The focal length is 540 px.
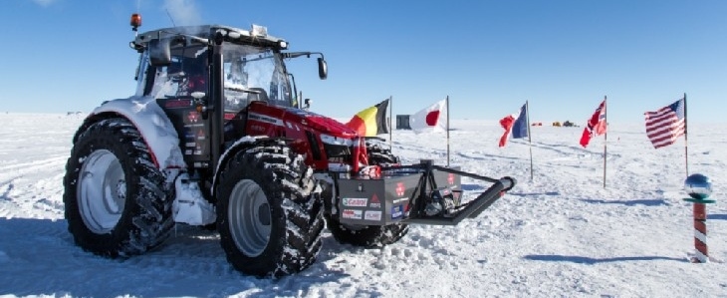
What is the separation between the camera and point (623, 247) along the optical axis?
6184mm

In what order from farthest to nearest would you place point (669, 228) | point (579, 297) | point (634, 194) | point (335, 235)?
1. point (634, 194)
2. point (669, 228)
3. point (335, 235)
4. point (579, 297)

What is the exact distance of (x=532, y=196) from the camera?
10.4 meters

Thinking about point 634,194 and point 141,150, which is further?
point 634,194

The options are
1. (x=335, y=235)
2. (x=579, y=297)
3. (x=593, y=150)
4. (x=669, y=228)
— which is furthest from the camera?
(x=593, y=150)

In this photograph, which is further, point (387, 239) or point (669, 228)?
point (669, 228)

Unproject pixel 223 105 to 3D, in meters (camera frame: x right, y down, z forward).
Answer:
(-1.42, -0.44, 5.43)

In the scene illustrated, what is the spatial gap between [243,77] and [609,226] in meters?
5.37

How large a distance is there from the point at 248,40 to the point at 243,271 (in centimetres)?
262

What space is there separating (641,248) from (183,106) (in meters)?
5.39

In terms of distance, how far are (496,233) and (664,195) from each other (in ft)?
17.6

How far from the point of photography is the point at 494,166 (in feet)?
54.2

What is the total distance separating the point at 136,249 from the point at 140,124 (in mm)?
1312

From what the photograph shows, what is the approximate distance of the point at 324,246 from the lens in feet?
20.0

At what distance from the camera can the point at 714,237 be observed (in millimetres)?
6762

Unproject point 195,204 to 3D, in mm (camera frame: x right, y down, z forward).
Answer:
(-1677, 557, 5363)

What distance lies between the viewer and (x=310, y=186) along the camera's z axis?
462cm

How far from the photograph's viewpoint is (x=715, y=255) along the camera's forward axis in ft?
19.2

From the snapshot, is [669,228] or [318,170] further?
[669,228]

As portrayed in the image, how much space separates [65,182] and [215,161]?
229cm

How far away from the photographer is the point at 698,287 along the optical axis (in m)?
4.64

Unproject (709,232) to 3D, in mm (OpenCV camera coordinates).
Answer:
(4560, 1102, 7074)

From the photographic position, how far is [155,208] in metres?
5.47
